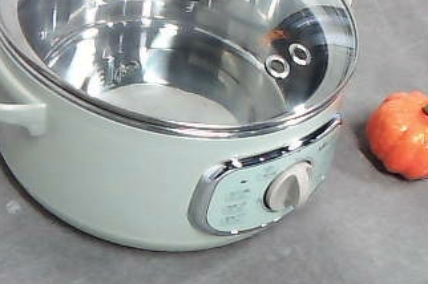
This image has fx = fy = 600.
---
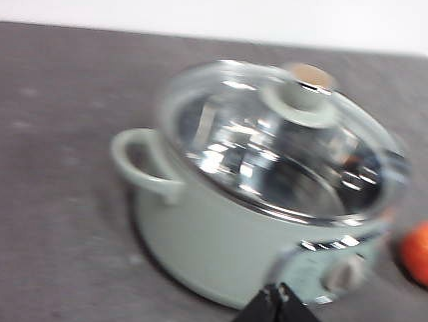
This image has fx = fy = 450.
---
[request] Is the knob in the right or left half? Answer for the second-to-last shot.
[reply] Right
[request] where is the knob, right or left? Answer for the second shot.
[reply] Right
